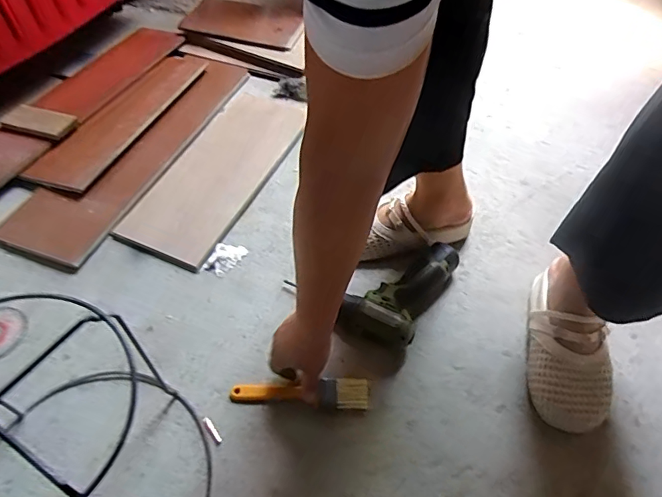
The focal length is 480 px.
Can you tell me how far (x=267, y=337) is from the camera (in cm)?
69.0

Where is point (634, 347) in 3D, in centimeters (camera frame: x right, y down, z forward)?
(44.6, 14.6, 69.8)

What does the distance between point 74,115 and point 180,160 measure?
22.4 centimetres

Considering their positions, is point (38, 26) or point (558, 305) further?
point (38, 26)

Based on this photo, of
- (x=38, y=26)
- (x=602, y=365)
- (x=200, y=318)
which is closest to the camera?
(x=602, y=365)

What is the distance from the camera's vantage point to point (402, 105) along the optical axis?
33.3 cm

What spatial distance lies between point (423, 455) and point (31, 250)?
0.66 meters

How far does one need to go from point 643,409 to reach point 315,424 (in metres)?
0.44

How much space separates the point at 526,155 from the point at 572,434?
21.61 inches

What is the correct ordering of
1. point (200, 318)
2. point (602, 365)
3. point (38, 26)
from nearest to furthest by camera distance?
point (602, 365) < point (200, 318) < point (38, 26)

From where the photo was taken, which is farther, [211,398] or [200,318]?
[200,318]

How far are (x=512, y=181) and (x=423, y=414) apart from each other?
1.610 ft

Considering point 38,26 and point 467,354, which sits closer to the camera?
point 467,354

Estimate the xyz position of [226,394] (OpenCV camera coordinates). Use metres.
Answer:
(-0.140, 0.194, 0.633)

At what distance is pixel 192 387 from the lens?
2.091 ft

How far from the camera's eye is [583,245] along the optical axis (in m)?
0.57

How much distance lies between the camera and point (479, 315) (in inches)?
27.86

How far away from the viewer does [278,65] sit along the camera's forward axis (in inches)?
43.34

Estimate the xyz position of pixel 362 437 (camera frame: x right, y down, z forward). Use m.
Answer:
(0.041, 0.242, 0.608)

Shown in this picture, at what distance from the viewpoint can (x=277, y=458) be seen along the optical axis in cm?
58.7

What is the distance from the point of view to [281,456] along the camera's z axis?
590mm

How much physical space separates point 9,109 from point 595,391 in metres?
1.13

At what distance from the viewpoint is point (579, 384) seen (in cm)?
61.4
